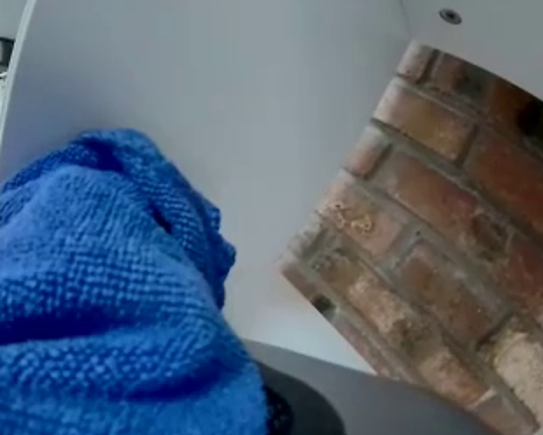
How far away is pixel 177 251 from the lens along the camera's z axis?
0.228 ft

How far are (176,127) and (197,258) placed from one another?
0.162 feet

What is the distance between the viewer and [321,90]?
0.473 feet

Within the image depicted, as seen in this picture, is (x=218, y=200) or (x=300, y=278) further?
(x=300, y=278)

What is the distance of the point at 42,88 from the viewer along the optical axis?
48mm

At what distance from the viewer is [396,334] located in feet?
0.92

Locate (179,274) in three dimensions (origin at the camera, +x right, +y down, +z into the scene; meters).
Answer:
(-0.022, 0.014, 0.062)

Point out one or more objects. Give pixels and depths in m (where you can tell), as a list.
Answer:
- brick wall (480, 232)
- cloth (93, 330): 0.044 m

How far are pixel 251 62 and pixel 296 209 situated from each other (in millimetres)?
136

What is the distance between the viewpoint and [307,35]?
111 mm

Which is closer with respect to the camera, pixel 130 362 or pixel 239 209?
pixel 130 362

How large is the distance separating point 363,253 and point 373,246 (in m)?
0.01

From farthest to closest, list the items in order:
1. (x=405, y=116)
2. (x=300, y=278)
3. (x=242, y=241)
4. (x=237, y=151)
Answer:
(x=300, y=278), (x=405, y=116), (x=242, y=241), (x=237, y=151)

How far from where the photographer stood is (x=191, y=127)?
0.10m

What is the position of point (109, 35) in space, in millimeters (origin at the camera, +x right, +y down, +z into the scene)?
(-41, -51, 54)

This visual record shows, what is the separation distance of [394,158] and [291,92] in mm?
201

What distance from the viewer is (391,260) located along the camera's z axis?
11.39 inches

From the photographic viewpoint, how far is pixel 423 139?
27.1cm
